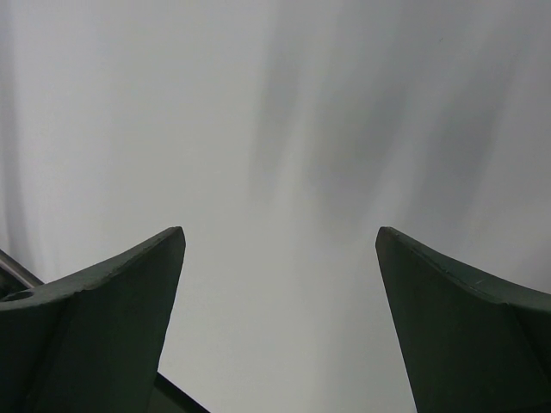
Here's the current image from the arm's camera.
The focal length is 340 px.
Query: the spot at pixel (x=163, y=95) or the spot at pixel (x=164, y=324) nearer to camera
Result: Closer: the spot at pixel (x=164, y=324)
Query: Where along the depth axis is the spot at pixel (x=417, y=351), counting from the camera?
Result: Looks like 0.114 metres.
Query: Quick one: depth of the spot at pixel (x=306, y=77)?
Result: About 0.231 metres from the camera.
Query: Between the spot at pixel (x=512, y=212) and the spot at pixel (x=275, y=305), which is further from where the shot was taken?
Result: I think the spot at pixel (x=275, y=305).
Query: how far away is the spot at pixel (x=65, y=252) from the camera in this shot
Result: Approximately 0.418 metres.
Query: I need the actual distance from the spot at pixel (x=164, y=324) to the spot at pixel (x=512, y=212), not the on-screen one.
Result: About 0.194 metres, straight-line.
